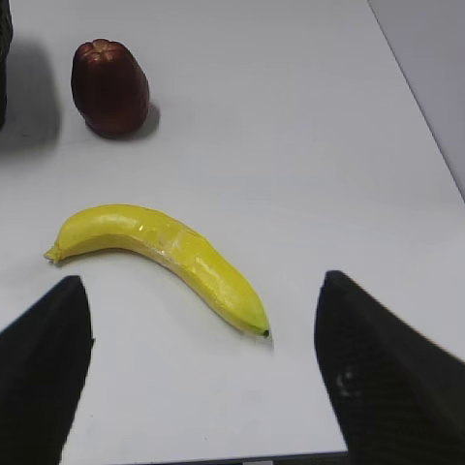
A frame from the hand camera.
1. quick one: in the image, would the banana go down or up to get to the red apple?
up
2. From the camera's view, does the red apple sit left or right of the gripper?
left
3. To be horizontally centred in the wrist-camera photo, does the banana need to move right or left?
right
